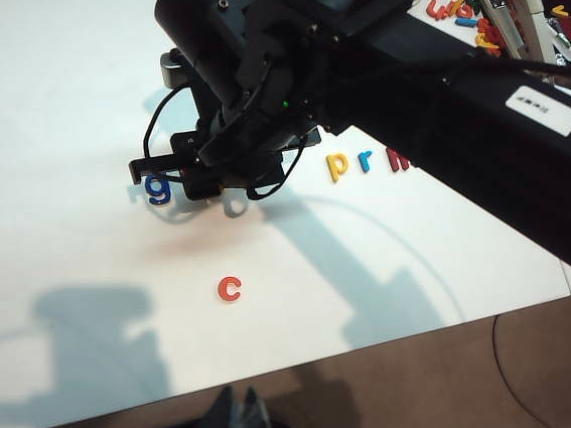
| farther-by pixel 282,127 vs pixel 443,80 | 8.6 cm |
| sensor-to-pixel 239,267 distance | 45.7 cm |
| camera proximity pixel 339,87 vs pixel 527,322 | pixel 339,87 |
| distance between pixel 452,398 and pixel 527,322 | 34.4 cm |
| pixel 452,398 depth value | 124.3 cm |
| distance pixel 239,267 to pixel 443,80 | 31.2 cm |
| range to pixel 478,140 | 18.2 cm |
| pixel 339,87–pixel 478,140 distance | 6.6 cm |
